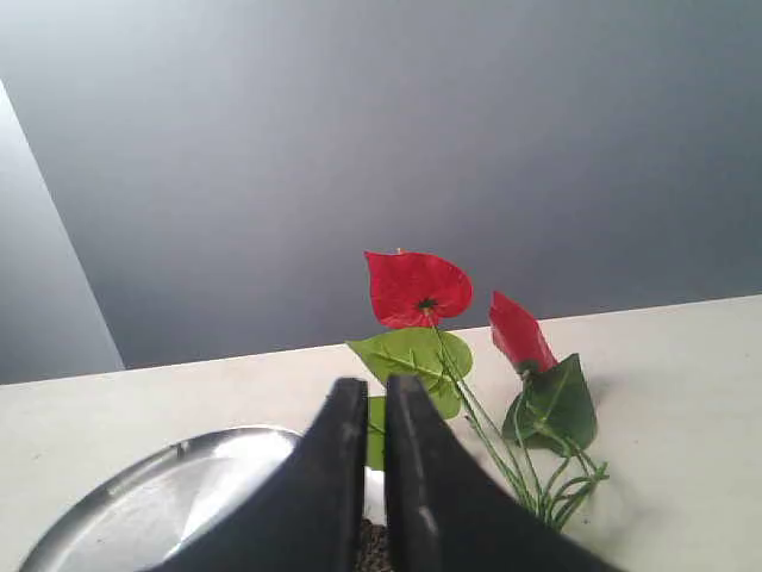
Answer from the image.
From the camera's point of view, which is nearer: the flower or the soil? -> The soil.
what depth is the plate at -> Approx. 54.2 cm.
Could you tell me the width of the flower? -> Approx. 9.4 cm.
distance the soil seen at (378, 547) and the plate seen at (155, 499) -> Approx. 30.0 cm.
